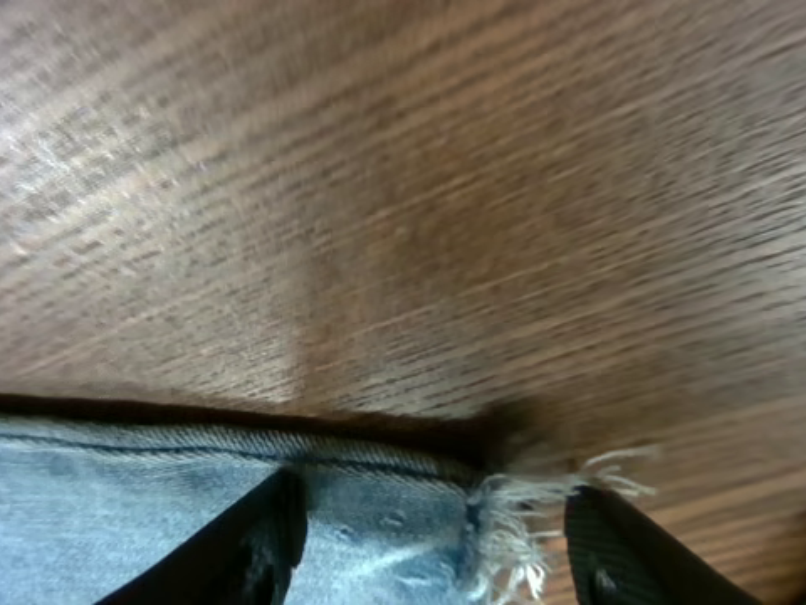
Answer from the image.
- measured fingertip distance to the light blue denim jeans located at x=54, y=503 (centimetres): 7.5
